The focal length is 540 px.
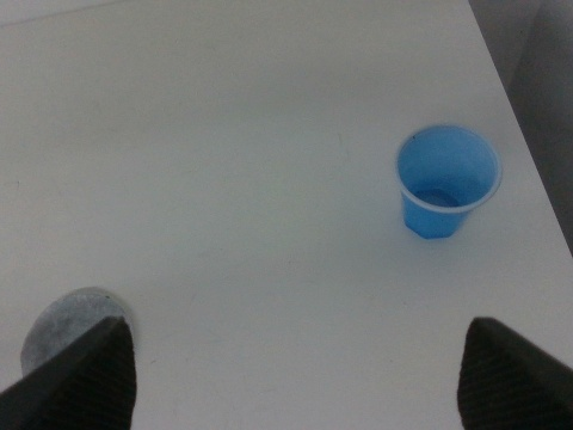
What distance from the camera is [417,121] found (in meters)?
0.488

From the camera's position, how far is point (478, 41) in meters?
0.521

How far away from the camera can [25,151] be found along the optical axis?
51.5 centimetres

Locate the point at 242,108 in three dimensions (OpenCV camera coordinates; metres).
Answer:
(-0.042, -0.102, 0.512)

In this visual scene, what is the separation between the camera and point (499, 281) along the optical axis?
416 millimetres

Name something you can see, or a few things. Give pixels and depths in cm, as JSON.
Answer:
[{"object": "cup", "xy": [447, 179], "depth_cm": 43.3}]

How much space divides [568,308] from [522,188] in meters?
0.101

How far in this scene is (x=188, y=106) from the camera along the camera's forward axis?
0.520 metres

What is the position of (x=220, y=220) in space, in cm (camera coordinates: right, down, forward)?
(-5.7, 0.5, 46.0)

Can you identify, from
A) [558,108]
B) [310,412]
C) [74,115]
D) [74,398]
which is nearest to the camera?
[74,398]

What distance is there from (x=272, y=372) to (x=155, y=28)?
1.259 feet

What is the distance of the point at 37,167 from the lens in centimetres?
50.4

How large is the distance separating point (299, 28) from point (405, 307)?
30.5 cm

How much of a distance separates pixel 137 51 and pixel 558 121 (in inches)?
20.39

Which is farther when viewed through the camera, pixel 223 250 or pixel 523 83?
pixel 523 83

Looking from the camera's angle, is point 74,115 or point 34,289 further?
point 74,115

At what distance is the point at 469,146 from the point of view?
389 mm

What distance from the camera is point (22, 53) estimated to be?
0.579 meters
